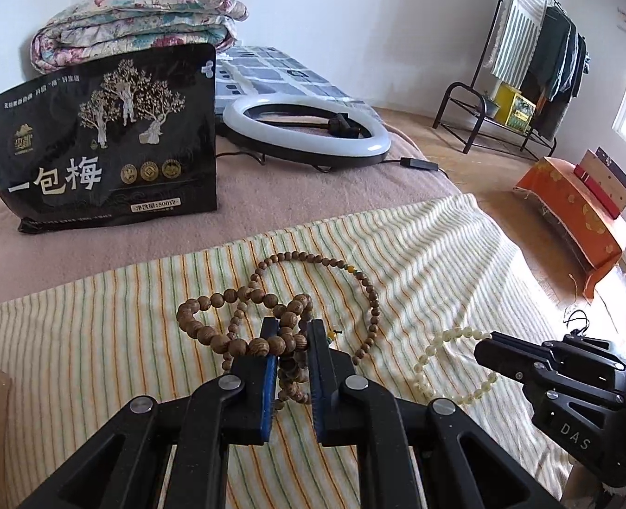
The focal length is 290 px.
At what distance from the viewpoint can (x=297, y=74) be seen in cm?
76.5

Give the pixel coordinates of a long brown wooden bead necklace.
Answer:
[290, 306]

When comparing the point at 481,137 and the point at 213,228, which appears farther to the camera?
the point at 481,137

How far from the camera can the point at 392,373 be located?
181 mm

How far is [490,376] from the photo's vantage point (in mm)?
177

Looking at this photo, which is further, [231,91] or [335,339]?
[231,91]

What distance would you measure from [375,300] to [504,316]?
0.153 metres

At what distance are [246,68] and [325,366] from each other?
892 mm

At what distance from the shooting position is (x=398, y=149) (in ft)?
1.428

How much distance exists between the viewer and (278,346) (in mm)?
96

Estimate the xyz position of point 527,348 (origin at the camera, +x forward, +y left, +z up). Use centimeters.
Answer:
(13.5, -13.6, -5.8)

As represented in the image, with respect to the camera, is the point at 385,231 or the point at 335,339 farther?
the point at 385,231

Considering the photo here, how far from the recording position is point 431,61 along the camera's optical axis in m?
1.487

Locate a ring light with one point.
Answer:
(304, 129)

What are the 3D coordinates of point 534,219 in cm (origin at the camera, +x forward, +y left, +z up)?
(116.5, -117.4, 18.0)

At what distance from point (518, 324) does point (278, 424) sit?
0.825ft

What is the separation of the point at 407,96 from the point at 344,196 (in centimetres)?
181.5

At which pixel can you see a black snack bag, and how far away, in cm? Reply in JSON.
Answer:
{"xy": [109, 148], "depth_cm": 18.2}

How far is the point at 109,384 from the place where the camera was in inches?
5.17

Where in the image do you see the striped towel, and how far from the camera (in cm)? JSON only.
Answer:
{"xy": [105, 333], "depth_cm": 15.1}

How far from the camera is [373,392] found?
0.069 meters
